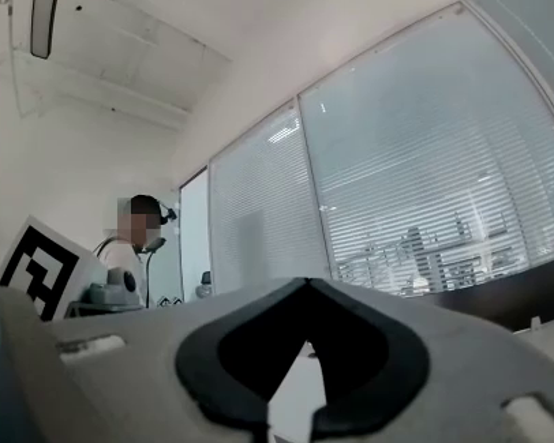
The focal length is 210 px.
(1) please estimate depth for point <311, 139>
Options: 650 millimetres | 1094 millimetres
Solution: 1094 millimetres
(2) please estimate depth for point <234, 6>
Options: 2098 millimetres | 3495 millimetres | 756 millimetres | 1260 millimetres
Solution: 1260 millimetres
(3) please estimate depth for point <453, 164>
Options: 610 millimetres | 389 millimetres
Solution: 610 millimetres
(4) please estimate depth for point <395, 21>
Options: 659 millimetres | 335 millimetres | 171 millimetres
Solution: 659 millimetres
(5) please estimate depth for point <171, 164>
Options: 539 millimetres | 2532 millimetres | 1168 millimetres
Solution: 2532 millimetres
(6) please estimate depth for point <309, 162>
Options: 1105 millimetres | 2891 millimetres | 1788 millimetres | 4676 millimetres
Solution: 1105 millimetres
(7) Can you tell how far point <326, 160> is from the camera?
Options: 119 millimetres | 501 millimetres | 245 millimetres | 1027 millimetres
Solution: 1027 millimetres
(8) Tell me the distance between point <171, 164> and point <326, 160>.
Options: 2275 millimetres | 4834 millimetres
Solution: 2275 millimetres
